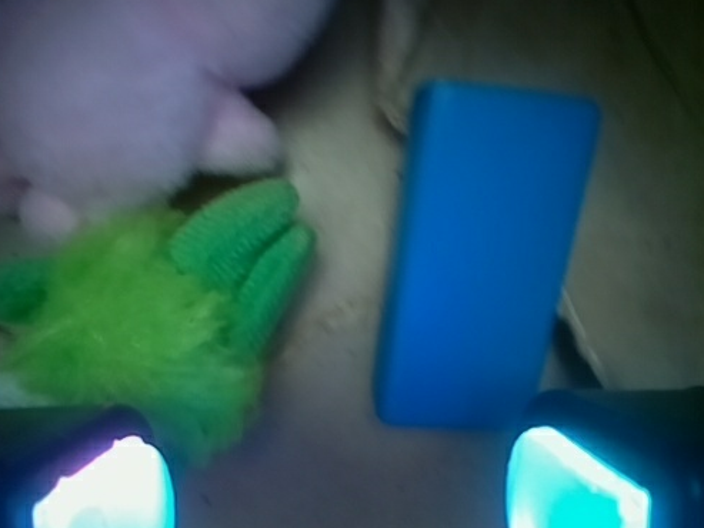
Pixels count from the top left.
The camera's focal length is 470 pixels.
1. Estimate how far from the lens pixel (334, 84) is. [meters]
0.099
2. How far away does pixel (330, 150) sit from the point where this was shot? [meters]
0.099
3. Distance of pixel (629, 161) from camera < 0.2 m? Answer yes or no.
yes
4. Camera-to-pixel (93, 33) range? [meters]
0.069
5. distance pixel (354, 43) and pixel (330, 150)
[meters]
0.023
6. In this picture, how far from the camera is pixel (611, 82)? [meters]
0.100
7. Depth estimate for pixel (354, 43), please. [meters]
0.099
8. Pixel (346, 348) is how far from the camera? [meters]
0.101
